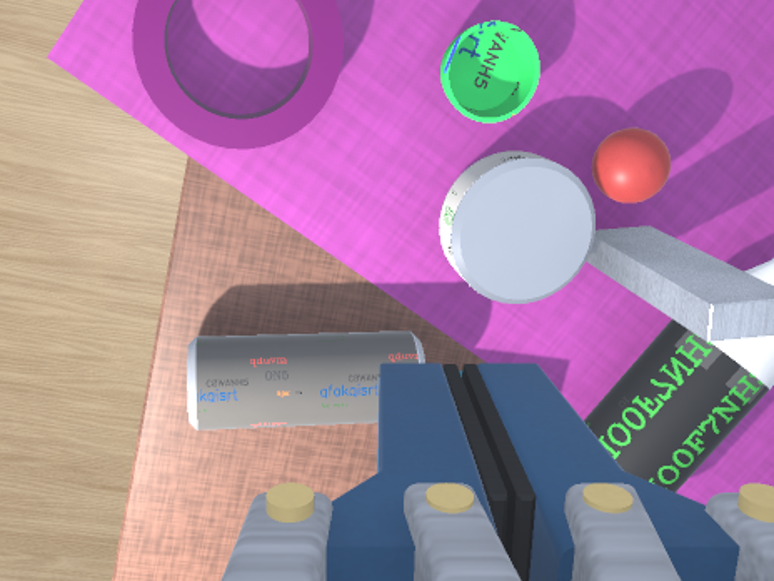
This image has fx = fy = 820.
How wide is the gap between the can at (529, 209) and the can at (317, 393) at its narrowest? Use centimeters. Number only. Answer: 4.3
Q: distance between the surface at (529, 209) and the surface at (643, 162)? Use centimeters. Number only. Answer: 6.6
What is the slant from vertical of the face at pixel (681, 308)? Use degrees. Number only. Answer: 0
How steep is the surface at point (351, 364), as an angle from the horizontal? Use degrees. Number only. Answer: 41
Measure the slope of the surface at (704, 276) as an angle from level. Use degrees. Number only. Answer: 90
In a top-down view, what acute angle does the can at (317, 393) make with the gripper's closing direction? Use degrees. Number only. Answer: 1
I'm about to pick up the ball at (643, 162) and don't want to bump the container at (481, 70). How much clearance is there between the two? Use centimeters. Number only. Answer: 5.3
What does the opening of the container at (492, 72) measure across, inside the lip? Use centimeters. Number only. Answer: 4.8
